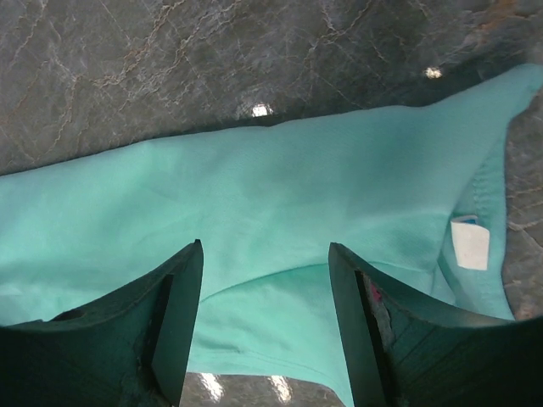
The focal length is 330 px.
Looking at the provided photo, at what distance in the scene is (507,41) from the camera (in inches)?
5.52

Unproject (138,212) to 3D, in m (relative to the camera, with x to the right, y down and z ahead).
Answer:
(-0.091, 0.006, 0.230)

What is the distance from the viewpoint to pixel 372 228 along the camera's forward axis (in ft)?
0.570

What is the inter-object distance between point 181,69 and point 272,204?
0.312ft

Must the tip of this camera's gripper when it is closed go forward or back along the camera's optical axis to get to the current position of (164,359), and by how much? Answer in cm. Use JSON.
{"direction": "back", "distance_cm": 5.5}

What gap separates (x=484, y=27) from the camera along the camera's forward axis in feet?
0.462

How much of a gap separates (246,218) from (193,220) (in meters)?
0.038

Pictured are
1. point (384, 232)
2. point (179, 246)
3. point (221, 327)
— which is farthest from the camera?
point (221, 327)

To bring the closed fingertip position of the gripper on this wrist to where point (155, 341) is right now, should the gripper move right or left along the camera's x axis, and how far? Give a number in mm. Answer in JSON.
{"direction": "left", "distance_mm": 28}

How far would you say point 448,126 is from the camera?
144 millimetres

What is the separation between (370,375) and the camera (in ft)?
0.301

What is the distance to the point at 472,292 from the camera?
0.609 feet

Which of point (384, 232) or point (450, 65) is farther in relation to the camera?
point (384, 232)

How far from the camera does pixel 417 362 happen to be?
0.062 meters

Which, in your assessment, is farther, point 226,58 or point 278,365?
point 278,365

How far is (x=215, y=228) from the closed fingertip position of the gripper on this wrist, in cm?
6.3

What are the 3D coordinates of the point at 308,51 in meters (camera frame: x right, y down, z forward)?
(0.019, -0.077, 0.166)

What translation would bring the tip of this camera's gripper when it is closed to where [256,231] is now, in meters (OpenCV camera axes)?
(-0.006, -0.005, 0.045)

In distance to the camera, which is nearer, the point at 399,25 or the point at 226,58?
the point at 399,25

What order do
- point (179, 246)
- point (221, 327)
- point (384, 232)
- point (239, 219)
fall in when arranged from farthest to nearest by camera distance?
point (221, 327), point (179, 246), point (239, 219), point (384, 232)

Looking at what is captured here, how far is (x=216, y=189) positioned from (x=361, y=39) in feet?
0.350

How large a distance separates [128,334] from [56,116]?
22.5cm

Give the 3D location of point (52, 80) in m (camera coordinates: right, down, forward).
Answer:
(-0.148, -0.085, 0.223)

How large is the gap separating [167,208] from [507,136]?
19.0 centimetres

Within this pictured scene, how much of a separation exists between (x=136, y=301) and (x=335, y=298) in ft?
0.271

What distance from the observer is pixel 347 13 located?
0.506 ft

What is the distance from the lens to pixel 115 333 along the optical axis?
65 mm
